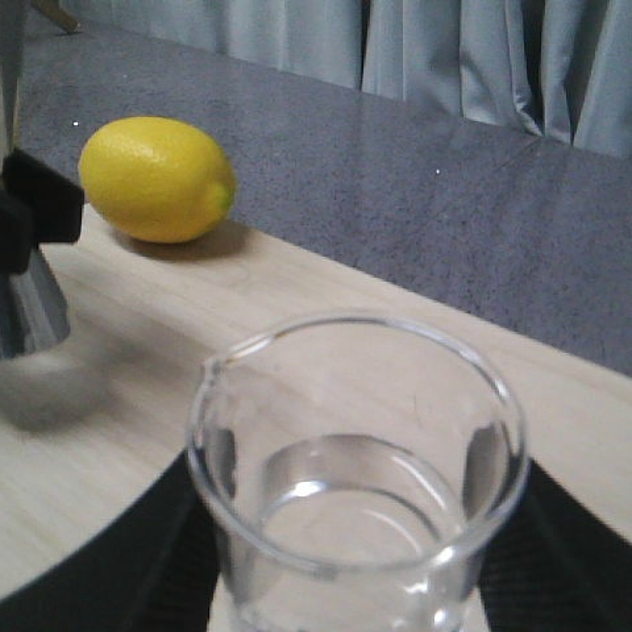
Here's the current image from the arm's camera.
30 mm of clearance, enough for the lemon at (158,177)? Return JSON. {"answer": false}
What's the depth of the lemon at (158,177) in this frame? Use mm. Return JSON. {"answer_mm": 317}
